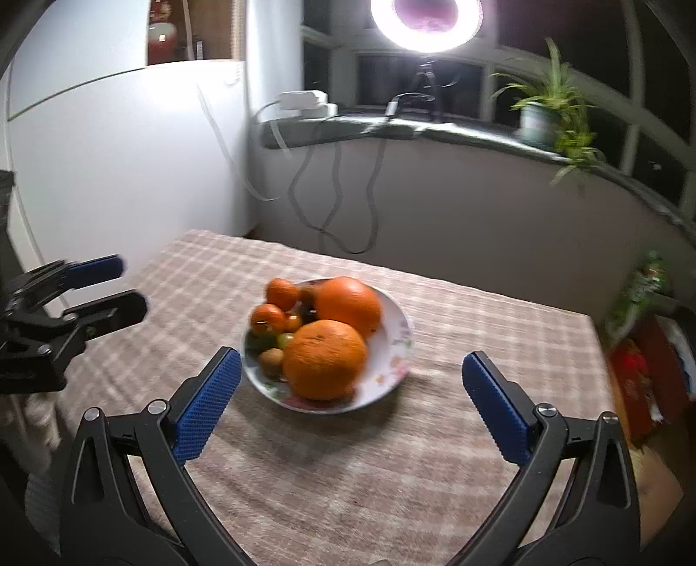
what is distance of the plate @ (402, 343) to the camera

10.3 inches.

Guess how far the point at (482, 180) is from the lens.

20.7 inches.

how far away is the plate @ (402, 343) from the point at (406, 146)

18.2 inches.

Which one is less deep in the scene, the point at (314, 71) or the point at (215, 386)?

The point at (215, 386).

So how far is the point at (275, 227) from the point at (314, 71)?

32.3 inches.

